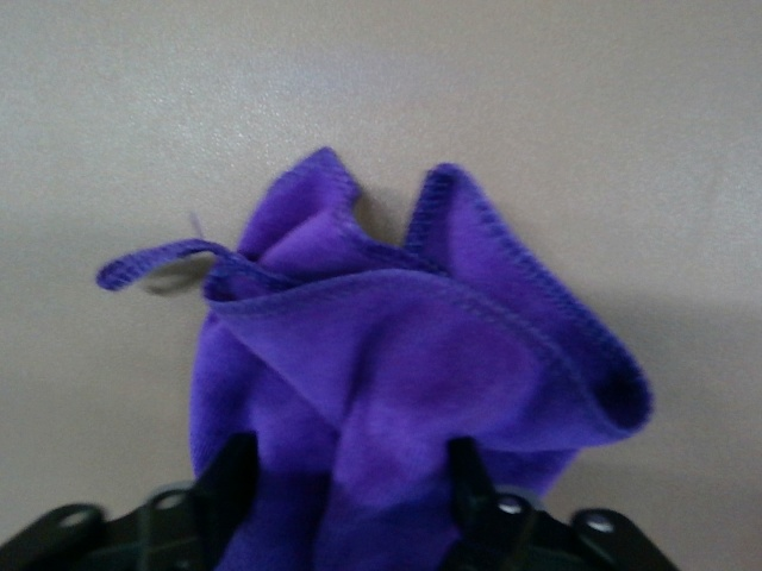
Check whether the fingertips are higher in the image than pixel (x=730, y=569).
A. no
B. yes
B
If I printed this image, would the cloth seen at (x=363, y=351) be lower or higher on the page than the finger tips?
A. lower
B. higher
B
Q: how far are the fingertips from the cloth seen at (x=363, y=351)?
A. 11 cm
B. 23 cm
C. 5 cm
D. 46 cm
C
